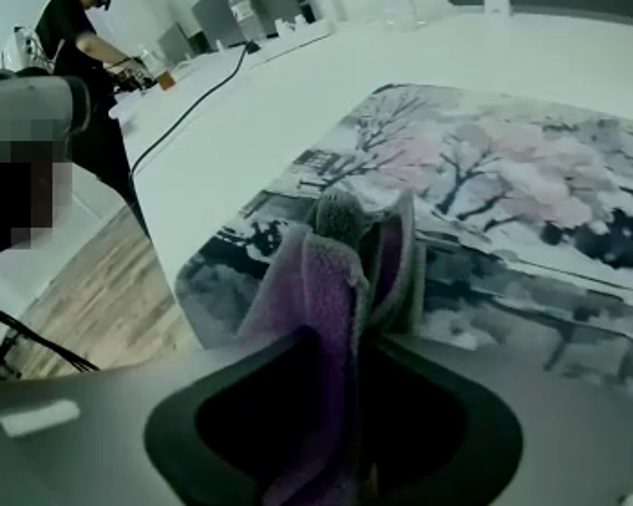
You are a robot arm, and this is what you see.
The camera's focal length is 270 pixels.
### How far is the point at column 519, row 18 from where the picture was taken (centimeters)? Round it.
25

### Camera distance of the point at column 207, row 33 (centimeters)? Round it.
99

### Going by depth from the camera, is the point at column 118, row 226 the nearer one relative to the point at column 386, row 255?
Nope

